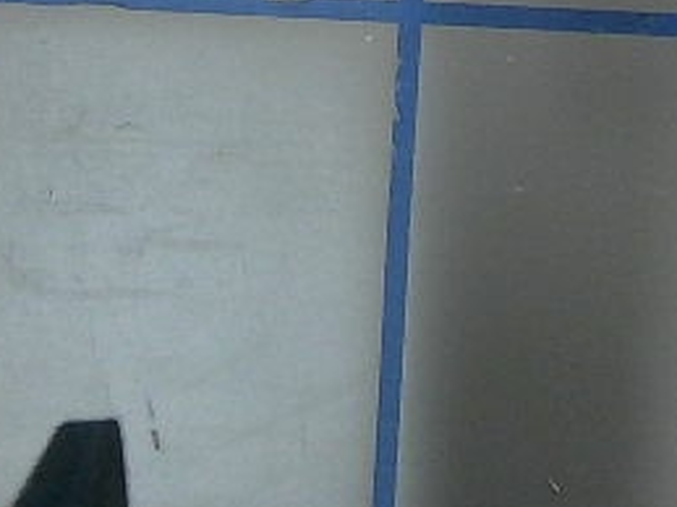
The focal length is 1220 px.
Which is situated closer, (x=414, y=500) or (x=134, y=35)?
(x=134, y=35)

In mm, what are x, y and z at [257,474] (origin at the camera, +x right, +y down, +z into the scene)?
(-35, 97, 553)

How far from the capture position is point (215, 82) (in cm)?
51.6

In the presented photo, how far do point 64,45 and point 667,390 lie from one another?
0.30 m

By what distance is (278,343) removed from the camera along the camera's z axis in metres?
0.54

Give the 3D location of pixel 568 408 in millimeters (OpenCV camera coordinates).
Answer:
(101, 68, 541)

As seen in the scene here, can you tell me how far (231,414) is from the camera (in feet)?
1.79

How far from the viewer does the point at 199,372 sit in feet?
1.78

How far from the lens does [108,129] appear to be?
52.3 centimetres

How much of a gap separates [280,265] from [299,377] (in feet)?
0.17

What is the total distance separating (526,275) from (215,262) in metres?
0.13

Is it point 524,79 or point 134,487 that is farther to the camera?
point 134,487

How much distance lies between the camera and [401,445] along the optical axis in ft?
1.79

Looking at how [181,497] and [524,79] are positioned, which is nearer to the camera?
[524,79]

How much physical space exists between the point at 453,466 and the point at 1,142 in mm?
241

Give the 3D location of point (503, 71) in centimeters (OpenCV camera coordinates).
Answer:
(7.0, -7.7, 51.0)

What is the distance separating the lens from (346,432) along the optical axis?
0.55 m

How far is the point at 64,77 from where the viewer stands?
519 millimetres

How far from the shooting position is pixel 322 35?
51.0 cm

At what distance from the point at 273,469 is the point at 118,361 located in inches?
3.25

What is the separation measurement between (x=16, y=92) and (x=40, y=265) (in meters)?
0.07
